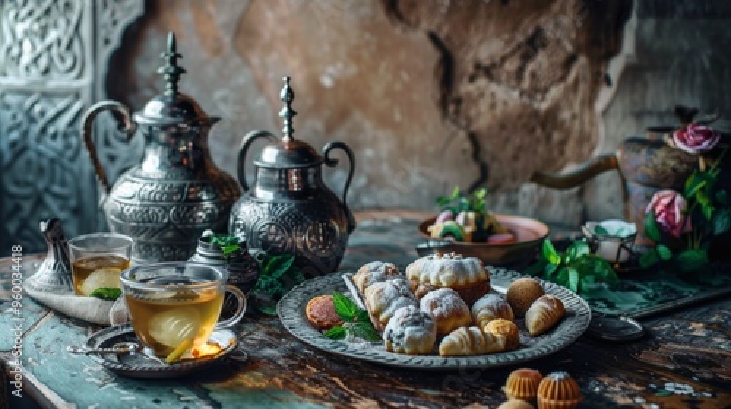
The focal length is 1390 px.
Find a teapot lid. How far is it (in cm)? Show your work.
Position in the image: (171, 97)
Edges: (170, 32), (171, 124)
Apparent span = sqrt((171 - 170)^2 + (124 - 32)^2) = 92 px
True span: about 10.0 cm
Distance = focal length * true span / apparent span = 1390 * 10.0 / 92 = 151.1 cm
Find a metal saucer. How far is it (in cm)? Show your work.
Position in the image: (152, 362)
Edges: (89, 354), (244, 355)
Apparent span = sqrt((244 - 89)^2 + (355 - 354)^2) = 155 px
True span: about 13.5 cm
Distance = focal length * true span / apparent span = 1390 * 13.5 / 155 = 121.1 cm
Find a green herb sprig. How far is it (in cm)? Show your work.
Position in the image: (572, 266)
Edges: (529, 266), (616, 273)
Apparent span = sqrt((616 - 529)^2 + (273 - 266)^2) = 87 px
True span: about 9.2 cm
Distance = focal length * true span / apparent span = 1390 * 9.2 / 87 = 147.0 cm
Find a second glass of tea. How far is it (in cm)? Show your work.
Position in the image: (177, 306)
Edges: (127, 306), (246, 304)
Apparent span = sqrt((246 - 127)^2 + (306 - 304)^2) = 119 px
True span: about 10.3 cm
Distance = focal length * true span / apparent span = 1390 * 10.3 / 119 = 120.3 cm
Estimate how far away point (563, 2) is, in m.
1.98
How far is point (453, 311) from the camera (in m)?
1.25
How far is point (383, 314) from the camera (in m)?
1.26
